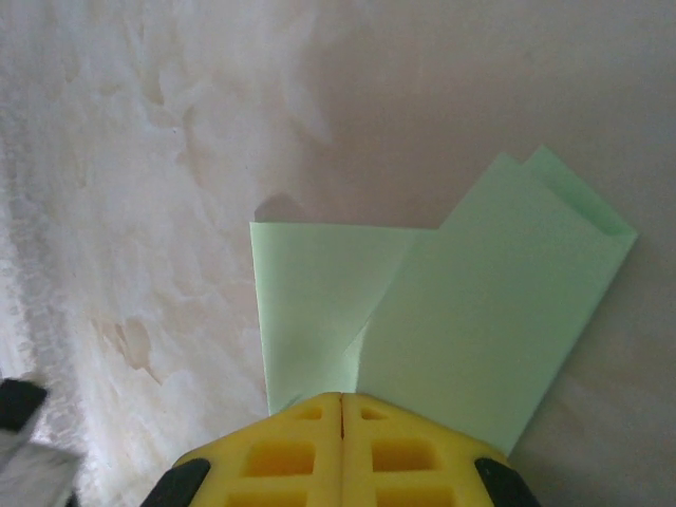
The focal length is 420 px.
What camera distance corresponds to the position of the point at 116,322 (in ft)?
0.63

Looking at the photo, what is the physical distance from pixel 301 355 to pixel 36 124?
0.21m

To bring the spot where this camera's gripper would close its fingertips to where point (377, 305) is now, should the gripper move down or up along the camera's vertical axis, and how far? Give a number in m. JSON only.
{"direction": "up", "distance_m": 0.026}

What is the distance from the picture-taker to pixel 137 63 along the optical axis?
130 mm

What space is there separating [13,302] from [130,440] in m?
0.26

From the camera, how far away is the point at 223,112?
4.11 inches

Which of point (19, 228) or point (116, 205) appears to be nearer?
point (116, 205)

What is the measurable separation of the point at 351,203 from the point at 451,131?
2.5cm

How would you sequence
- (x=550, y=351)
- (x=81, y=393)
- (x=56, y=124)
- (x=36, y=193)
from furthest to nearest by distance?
1. (x=81, y=393)
2. (x=36, y=193)
3. (x=56, y=124)
4. (x=550, y=351)

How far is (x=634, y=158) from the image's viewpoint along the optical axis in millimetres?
50

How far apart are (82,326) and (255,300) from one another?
17.8cm

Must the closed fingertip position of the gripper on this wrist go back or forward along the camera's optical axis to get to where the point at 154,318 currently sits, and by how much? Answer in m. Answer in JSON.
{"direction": "forward", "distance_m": 0.068}

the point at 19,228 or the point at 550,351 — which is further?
the point at 19,228

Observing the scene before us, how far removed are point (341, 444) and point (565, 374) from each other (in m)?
0.04

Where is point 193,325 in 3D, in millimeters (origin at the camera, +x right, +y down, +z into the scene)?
(-48, 23, 139)

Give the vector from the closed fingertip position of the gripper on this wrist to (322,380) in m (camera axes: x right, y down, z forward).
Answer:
(-0.004, -0.006, 0.005)

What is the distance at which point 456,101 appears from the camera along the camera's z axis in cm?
6.4

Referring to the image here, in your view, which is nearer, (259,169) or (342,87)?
(342,87)

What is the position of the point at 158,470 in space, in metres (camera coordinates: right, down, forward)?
(-0.084, 0.100, 0.194)

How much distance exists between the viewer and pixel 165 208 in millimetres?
137

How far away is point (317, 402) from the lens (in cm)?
8.4

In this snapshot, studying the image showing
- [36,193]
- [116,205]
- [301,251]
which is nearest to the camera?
[301,251]

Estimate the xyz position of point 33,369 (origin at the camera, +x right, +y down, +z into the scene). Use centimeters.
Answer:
(-28.3, 10.3, 38.1)

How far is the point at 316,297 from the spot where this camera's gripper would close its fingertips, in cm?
2.7

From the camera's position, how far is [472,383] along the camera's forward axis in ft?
0.23

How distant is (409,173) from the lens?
2.82 inches

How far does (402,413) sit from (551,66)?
6.2cm
